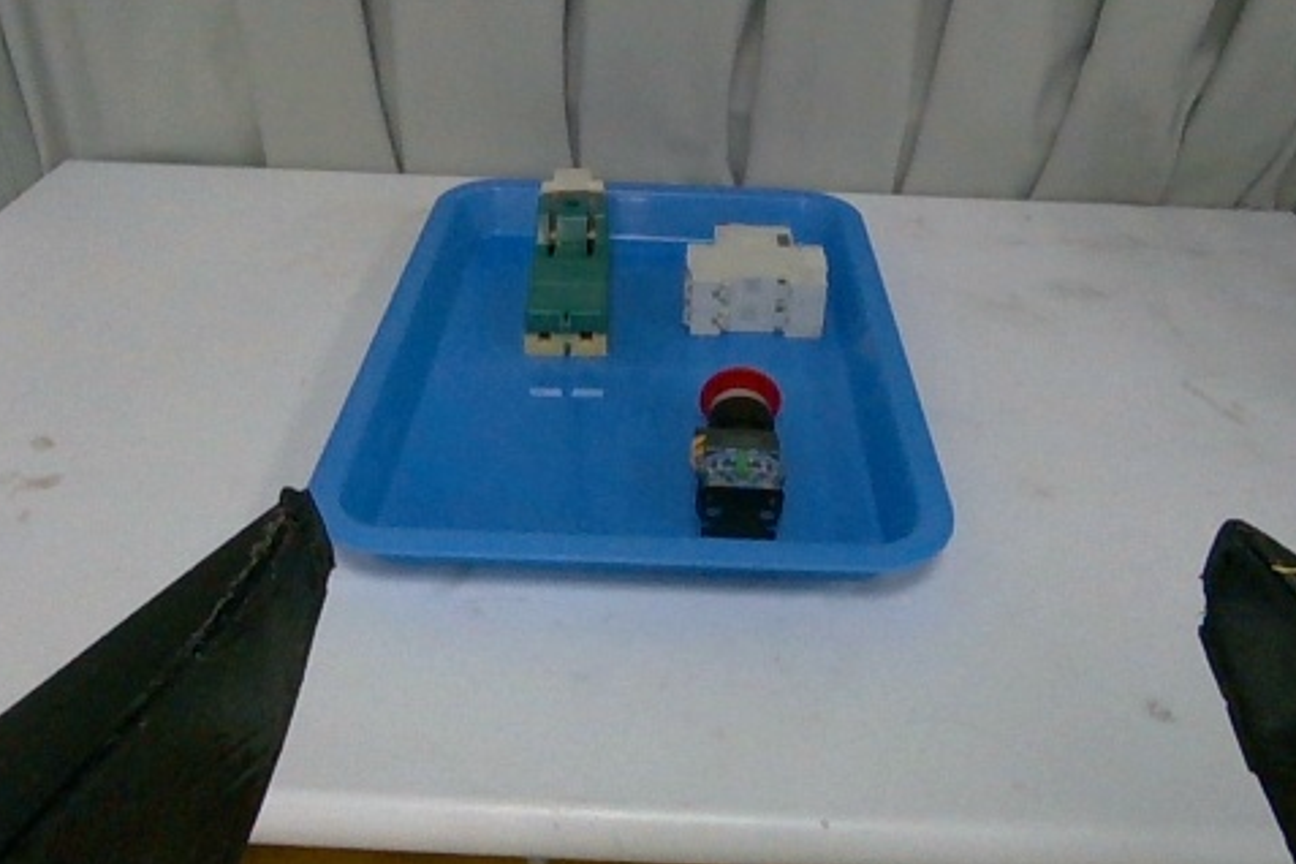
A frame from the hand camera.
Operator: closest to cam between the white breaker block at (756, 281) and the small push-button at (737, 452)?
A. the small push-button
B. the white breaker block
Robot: A.
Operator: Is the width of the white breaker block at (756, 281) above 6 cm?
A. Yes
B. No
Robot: A.
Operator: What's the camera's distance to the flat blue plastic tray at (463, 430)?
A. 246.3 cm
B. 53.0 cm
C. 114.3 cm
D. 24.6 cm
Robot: B.
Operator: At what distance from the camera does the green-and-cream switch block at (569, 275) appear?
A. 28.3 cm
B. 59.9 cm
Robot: B.
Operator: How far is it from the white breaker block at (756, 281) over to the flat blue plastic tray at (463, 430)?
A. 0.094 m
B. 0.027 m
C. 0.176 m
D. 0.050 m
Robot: C.
